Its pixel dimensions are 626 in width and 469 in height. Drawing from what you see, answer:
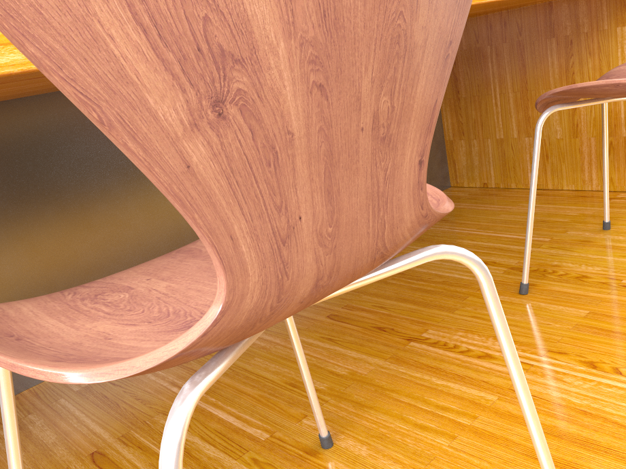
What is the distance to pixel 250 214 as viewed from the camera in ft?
1.06

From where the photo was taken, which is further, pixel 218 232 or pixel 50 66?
pixel 218 232

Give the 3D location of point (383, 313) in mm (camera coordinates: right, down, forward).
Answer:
(145, 163, 1245)

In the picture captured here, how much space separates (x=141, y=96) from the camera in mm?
267

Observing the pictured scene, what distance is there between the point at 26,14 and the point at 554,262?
1281 millimetres

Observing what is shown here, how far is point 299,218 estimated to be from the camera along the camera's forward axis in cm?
35

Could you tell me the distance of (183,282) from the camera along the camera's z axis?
0.51 m

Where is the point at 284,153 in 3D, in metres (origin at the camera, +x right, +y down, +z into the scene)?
(-0.02, -0.04, 0.33)

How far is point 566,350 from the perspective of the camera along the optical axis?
981 millimetres

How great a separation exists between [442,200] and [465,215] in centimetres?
133

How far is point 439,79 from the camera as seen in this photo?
16.5 inches

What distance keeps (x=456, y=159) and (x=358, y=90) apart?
1807 mm

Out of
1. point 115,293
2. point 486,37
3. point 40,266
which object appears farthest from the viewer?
point 486,37

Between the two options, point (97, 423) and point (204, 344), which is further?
point (97, 423)

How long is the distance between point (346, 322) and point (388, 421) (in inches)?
14.3

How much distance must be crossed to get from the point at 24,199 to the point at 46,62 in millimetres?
1050

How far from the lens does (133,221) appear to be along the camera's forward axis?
4.40 ft

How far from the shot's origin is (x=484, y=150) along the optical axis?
6.55 ft

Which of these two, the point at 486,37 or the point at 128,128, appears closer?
the point at 128,128

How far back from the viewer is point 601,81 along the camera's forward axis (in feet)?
3.22

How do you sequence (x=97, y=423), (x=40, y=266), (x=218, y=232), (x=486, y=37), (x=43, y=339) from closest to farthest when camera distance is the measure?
(x=218, y=232) < (x=43, y=339) < (x=97, y=423) < (x=40, y=266) < (x=486, y=37)

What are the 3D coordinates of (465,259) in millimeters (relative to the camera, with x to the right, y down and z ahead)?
(122, 20, 484)

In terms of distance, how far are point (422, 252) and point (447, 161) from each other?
5.60 ft
